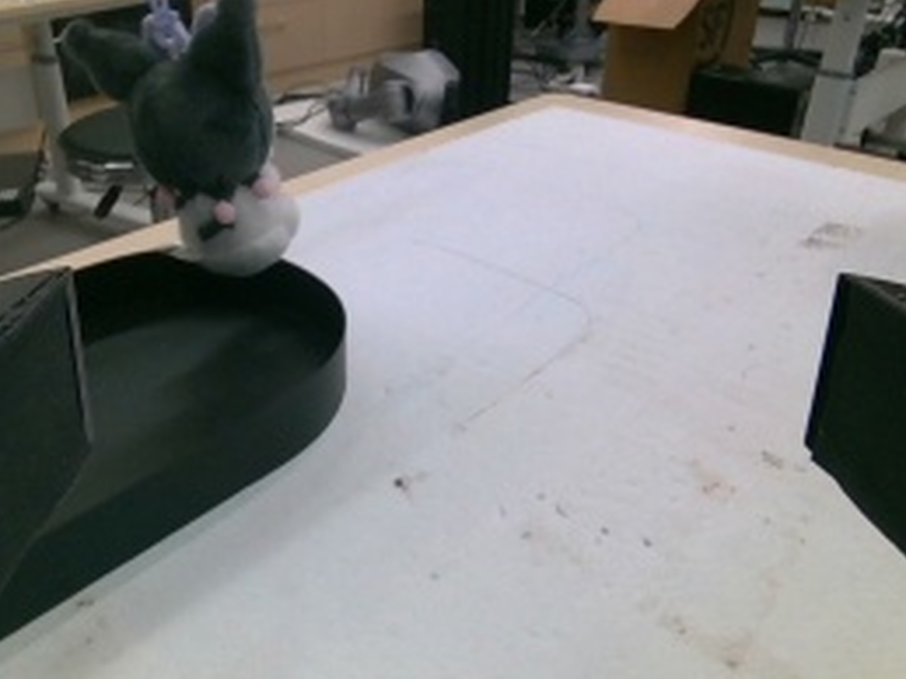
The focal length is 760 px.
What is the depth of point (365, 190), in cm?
55.1
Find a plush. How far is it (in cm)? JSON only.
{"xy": [187, 82], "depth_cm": 31.6}
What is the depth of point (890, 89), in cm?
214.9
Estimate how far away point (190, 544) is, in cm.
26.3
